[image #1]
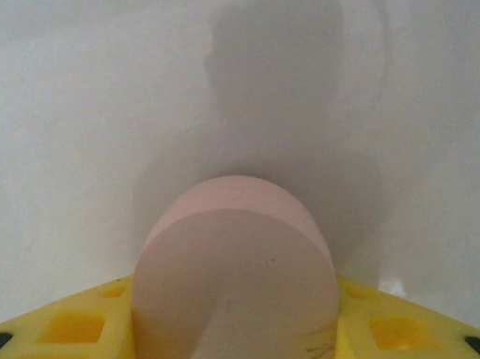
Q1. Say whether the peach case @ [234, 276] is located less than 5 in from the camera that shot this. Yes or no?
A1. Yes

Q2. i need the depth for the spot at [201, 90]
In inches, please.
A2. That's 3.3 in.

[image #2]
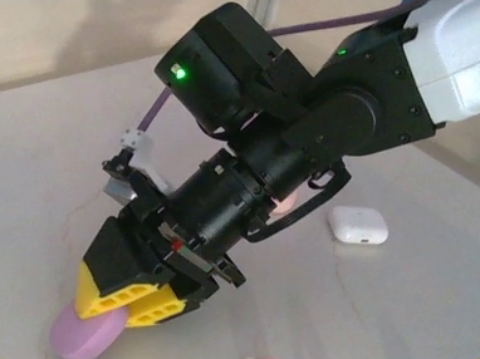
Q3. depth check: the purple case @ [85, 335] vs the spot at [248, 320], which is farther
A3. That would be the spot at [248, 320].

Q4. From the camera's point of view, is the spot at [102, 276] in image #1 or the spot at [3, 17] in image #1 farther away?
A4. The spot at [102, 276] in image #1 is further away.

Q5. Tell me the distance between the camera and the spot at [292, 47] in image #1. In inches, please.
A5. I'd estimate 3.2 in.

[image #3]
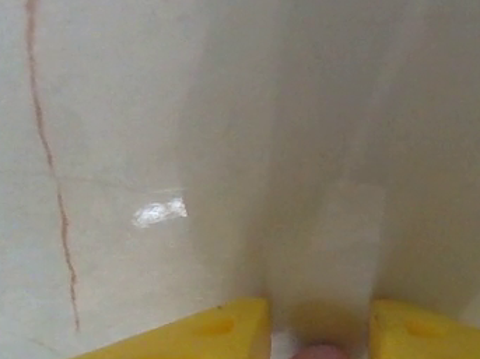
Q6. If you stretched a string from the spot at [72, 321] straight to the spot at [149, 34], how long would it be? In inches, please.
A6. My estimate is 2.4 in.

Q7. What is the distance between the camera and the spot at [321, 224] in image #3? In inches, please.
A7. It's 3.3 in away.

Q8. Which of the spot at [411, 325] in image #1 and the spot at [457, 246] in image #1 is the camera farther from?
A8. The spot at [457, 246] in image #1 is deeper.

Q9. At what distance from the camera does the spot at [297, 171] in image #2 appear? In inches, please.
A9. About 12.9 in.

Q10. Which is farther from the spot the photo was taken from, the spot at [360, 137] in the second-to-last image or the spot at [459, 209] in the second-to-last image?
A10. The spot at [459, 209] in the second-to-last image is deeper.

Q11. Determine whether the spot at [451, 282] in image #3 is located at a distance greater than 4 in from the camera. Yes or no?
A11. No

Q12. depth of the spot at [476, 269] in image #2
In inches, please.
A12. Somewhere near 21.0 in.

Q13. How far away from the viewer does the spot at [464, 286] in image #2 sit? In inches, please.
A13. I'd estimate 20.0 in.

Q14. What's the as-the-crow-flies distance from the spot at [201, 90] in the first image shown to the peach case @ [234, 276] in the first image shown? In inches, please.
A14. About 1.7 in apart.

